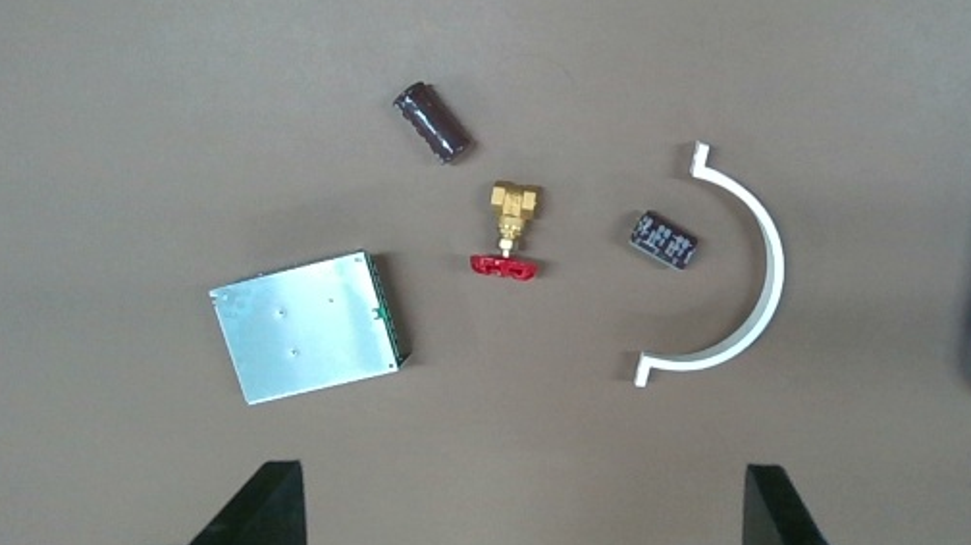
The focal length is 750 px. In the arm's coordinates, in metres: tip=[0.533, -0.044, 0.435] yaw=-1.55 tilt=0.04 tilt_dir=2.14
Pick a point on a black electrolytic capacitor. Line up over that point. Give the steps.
Black electrolytic capacitor: pixel (420, 104)
Spot straight below the gripper: (579, 240)
Gap right in the image ≈ -0.118 m
Gap up in the image ≈ 0.109 m
Image right, in the arm's axes = (cos(yaw), sin(yaw)) = (cos(-1.55), sin(-1.55)) = (0.021, -1.000)
Image up, in the arm's axes = (-sin(yaw), cos(yaw)) = (1.000, 0.021)
Move = gap right · image right + gap up · image up = -0.118 · (0.021, -1.000) + 0.109 · (1.000, 0.021) = (0.107, 0.120) m
New position = tip + move = (0.533, -0.044) + (0.107, 0.120) = (0.640, 0.076) m
Length of the move = √(0.107² + 0.120²) = 0.161 m
Already lined up (within 0.02 m)? 0.161 ≥ 0.02, so no
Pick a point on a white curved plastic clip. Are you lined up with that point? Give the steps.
White curved plastic clip: pixel (750, 330)
Spot straight below the gripper: (579, 240)
Gap right in the image ≈ 0.133 m
Gap up in the image ≈ -0.071 m
Image right, in the arm's axes = (cos(yaw), sin(yaw)) = (cos(-1.55), sin(-1.55)) = (0.021, -1.000)
Image up, in the arm's axes = (-sin(yaw), cos(yaw)) = (1.000, 0.021)
Move = gap right · image right + gap up · image up = 0.133 · (0.021, -1.000) + (-0.071) · (1.000, 0.021) = (-0.068, -0.134) m
New position = tip + move = (0.533, -0.044) + (-0.068, -0.134) = (0.465, -0.178) m
Length of the move = √((-0.068)² + (-0.134)²) = 0.150 m
Lined up (within 0.02 m)? 0.150 ≥ 0.02, so no
